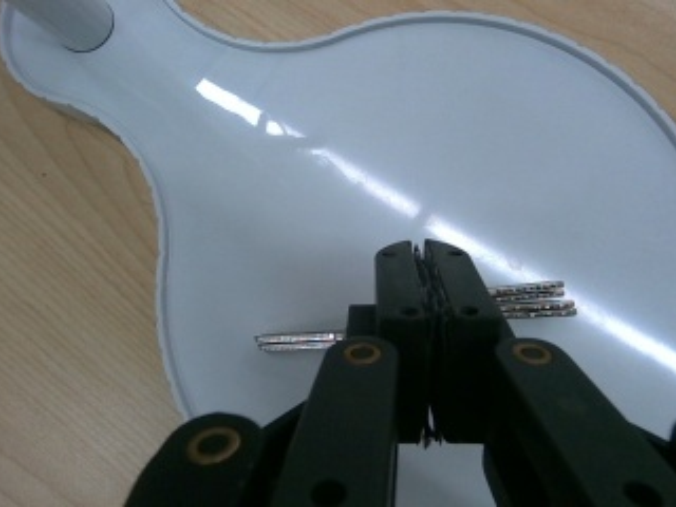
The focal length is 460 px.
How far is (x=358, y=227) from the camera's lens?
141mm

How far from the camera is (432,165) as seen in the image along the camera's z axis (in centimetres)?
13.9

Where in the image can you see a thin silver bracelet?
(524, 296)

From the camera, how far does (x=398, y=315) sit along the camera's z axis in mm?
79

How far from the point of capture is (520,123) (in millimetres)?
135

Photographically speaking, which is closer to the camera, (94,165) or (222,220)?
(222,220)

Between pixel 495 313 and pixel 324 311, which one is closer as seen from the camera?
pixel 495 313

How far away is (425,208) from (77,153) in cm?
12.5

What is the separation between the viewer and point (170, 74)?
0.155 metres

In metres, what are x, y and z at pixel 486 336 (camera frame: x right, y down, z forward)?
(0.026, 0.014, 0.077)

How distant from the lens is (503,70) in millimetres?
137

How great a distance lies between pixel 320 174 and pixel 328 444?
103 mm

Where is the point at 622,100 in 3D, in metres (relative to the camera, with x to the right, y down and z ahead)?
(0.085, -0.046, 0.130)

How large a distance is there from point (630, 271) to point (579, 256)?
1.5cm

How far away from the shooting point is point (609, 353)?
0.408ft

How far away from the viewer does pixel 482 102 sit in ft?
0.452

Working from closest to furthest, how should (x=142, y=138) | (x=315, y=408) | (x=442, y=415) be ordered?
(x=315, y=408) → (x=442, y=415) → (x=142, y=138)

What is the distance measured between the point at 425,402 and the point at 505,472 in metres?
0.018
